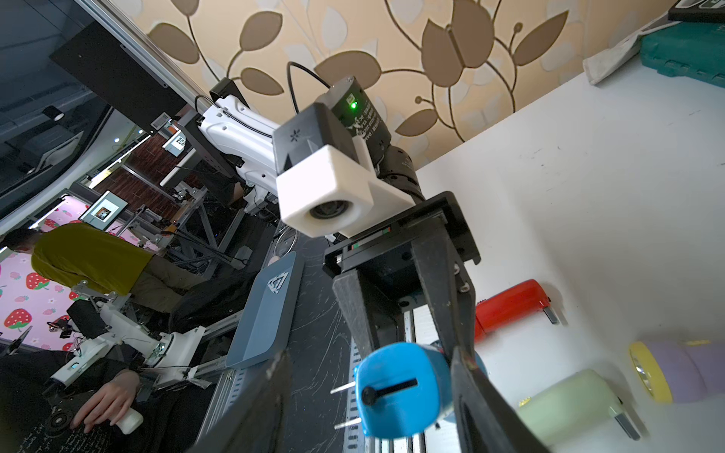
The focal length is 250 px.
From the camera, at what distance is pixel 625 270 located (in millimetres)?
294

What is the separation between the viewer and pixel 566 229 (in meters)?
0.359

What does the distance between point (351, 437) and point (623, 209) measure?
0.475 m

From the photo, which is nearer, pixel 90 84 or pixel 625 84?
pixel 625 84

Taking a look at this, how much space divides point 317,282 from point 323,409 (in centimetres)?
26.6

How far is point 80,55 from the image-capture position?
1.978 ft

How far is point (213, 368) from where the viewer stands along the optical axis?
0.674 metres

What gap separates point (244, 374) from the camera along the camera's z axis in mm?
603

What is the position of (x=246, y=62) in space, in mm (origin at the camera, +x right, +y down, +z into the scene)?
(-270, -327, 558)

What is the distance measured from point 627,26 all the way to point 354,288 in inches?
29.45

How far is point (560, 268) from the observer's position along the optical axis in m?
0.337

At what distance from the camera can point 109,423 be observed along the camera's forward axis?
0.608m

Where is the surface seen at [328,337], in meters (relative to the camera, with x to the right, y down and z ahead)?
(-0.080, 0.217, 0.513)

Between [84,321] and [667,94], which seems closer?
[667,94]

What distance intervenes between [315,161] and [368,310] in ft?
0.293

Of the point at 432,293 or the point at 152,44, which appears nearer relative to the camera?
the point at 432,293

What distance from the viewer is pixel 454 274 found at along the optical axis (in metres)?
0.141
